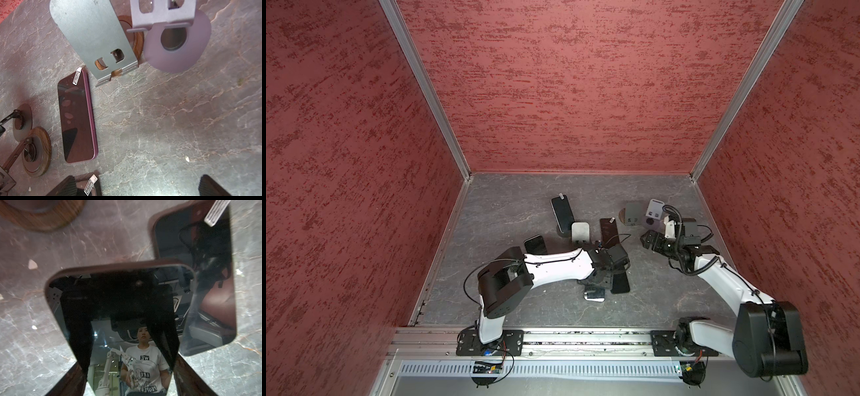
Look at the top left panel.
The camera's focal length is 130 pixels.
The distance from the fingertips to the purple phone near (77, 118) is 0.164 metres.
